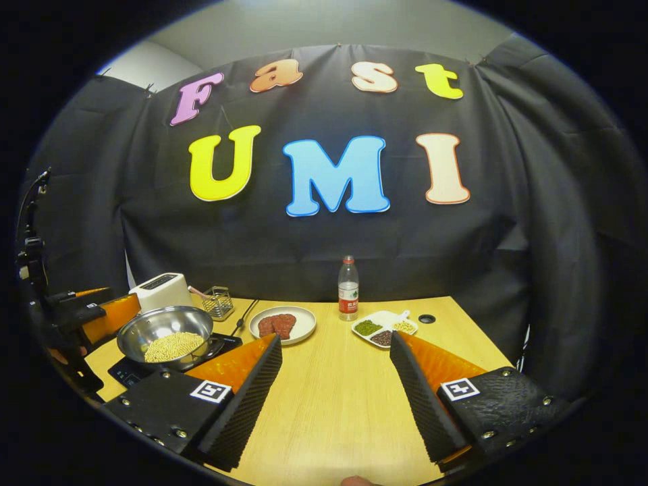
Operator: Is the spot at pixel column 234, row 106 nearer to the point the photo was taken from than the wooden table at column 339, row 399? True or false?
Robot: False
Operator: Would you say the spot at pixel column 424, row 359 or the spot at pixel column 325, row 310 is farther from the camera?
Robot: The spot at pixel column 325, row 310
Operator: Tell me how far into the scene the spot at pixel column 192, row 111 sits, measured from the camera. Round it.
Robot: 0.69 m
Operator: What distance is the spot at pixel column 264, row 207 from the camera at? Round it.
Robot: 0.75 m
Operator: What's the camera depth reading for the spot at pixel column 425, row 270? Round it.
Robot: 0.70 m
